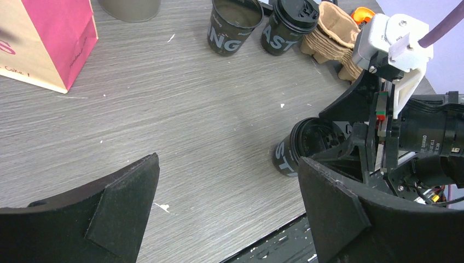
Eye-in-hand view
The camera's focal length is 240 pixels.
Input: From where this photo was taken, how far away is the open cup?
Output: Close to 14.3 in.
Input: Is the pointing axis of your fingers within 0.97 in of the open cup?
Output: no
